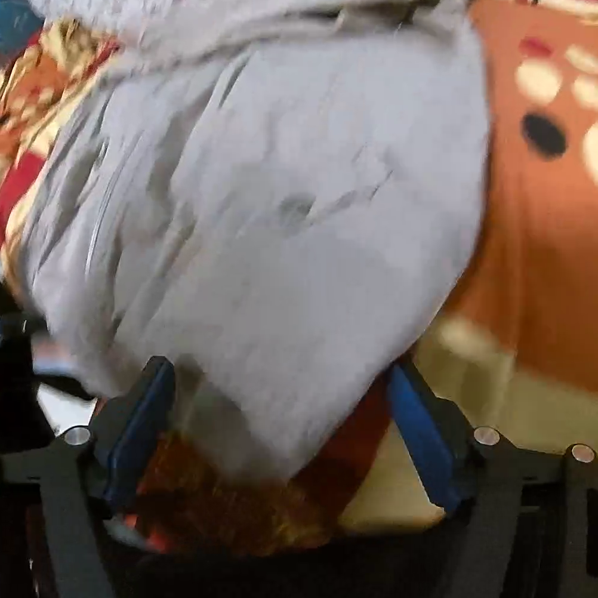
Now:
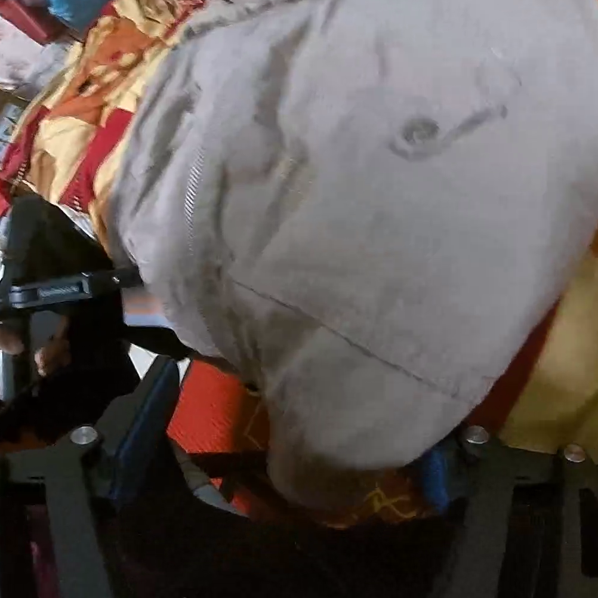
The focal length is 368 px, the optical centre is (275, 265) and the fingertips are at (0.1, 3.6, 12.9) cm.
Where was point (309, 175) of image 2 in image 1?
[194, 244]
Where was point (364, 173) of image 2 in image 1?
[242, 245]
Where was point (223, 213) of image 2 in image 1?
[116, 274]
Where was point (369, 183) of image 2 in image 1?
[245, 255]
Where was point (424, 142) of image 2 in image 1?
[296, 221]
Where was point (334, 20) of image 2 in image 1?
[234, 89]
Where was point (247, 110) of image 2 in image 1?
[144, 175]
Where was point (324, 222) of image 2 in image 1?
[205, 288]
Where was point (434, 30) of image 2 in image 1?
[323, 106]
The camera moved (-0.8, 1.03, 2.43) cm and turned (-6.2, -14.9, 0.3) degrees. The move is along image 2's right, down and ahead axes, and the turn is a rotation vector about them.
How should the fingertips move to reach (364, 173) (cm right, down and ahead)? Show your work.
In image 1: (242, 245)
Lens distortion: too large to triangulate
Depth ≈ 14.5 cm
Right of the camera ≈ 3.6 cm
Down from the camera ≈ -3.8 cm
From the fingertips = (right, down, depth) − fingertips = (3.6, -3.8, 14.5) − (0.1, 3.6, 12.9) = (3.5, -7.4, 1.6) cm
Would closing now pinch that exact spot? no
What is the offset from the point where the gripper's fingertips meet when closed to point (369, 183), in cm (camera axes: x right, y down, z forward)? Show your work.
In image 1: (245, 255)
Lens distortion: too large to triangulate
Depth ≈ 14.2 cm
Right of the camera ≈ 3.8 cm
Down from the camera ≈ -3.3 cm
From the fingertips = (right, down, depth) − fingertips = (3.8, -3.3, 14.2) − (0.1, 3.6, 12.9) = (3.7, -6.9, 1.3) cm
Would closing now pinch that exact spot? no
